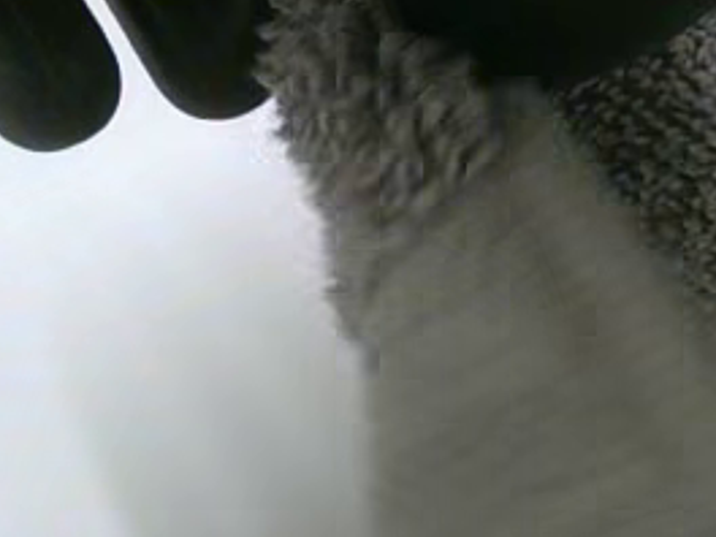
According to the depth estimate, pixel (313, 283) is 13.0 inches from the camera.
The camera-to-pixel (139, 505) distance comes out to 11.9 inches.
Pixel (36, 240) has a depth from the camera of 15.6 inches.
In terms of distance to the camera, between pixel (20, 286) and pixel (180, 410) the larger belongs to pixel (20, 286).
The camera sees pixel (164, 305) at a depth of 13.7 inches.
